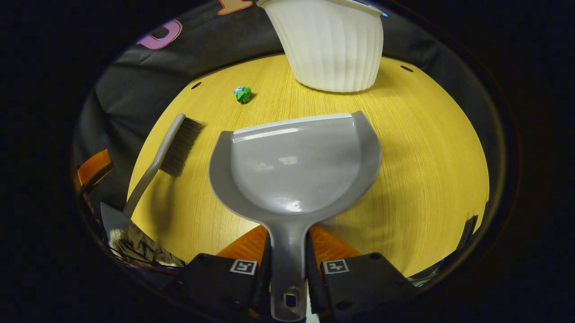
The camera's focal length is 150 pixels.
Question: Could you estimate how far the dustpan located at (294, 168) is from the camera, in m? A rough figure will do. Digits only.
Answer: 0.18

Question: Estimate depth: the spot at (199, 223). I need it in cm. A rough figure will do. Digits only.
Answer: 18

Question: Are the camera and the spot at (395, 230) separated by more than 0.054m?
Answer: yes

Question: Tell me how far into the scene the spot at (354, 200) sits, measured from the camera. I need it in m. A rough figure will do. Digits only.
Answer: 0.12

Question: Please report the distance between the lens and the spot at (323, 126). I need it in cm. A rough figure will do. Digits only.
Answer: 19

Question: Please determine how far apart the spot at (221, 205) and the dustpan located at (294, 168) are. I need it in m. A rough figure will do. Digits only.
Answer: 0.12

